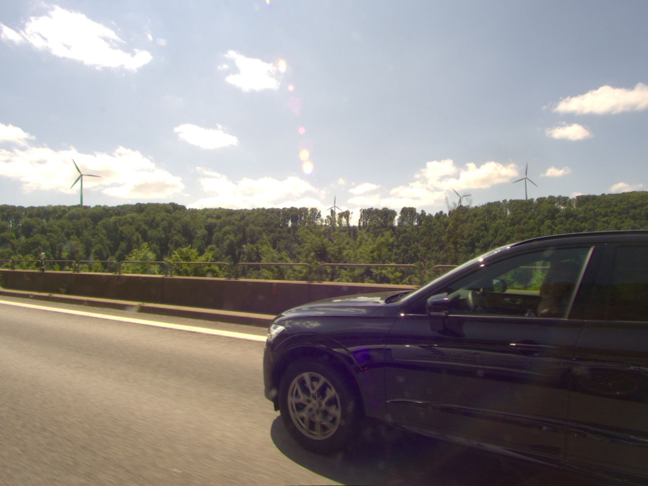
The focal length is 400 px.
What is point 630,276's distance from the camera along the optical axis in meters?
2.40

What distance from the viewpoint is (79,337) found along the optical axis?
7466 mm

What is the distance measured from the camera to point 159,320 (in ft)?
30.5

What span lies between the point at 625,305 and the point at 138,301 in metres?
11.8

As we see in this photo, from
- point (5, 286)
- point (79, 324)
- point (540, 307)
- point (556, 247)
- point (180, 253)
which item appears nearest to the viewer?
point (556, 247)

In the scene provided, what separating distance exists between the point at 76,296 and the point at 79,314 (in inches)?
122

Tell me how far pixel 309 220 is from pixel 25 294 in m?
10.4

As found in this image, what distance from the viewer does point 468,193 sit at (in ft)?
38.4

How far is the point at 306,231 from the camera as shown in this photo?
1303cm

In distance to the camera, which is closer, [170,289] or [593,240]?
[593,240]

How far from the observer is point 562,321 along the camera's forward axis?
358cm

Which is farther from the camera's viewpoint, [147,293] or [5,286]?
[5,286]

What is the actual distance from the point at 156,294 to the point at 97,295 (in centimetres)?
304

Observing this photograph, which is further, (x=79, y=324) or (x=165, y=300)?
(x=165, y=300)

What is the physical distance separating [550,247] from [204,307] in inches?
349

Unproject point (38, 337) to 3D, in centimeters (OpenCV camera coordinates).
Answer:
(-534, 170, 751)

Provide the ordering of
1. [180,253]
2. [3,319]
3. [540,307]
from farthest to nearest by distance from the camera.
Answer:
[180,253] → [3,319] → [540,307]

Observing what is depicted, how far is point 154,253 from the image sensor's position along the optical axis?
76.2 ft

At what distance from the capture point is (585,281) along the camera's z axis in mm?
3299

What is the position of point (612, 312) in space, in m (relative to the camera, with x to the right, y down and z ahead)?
(1.65, 0.38, 2.23)

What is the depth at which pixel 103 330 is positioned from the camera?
8213 mm

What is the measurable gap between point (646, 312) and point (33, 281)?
18.5m

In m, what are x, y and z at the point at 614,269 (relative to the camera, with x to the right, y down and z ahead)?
(1.84, 0.16, 2.48)
